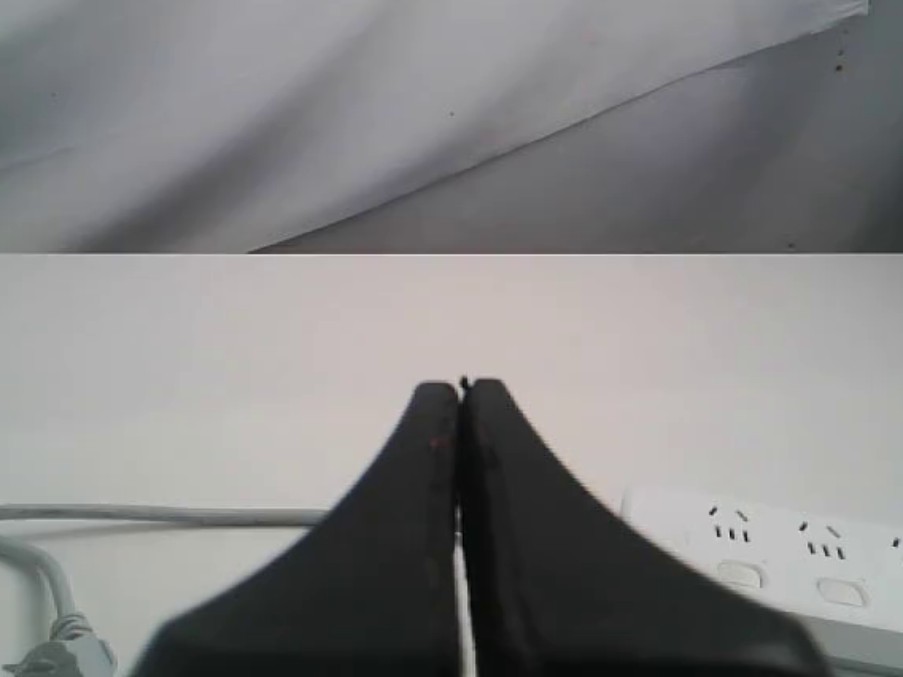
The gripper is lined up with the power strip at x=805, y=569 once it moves 155 mm to the right and 179 mm down.
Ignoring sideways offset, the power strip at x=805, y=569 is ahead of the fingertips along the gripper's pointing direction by 179 mm.
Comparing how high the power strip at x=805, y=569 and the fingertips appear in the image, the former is lower.
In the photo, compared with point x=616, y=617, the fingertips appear higher.
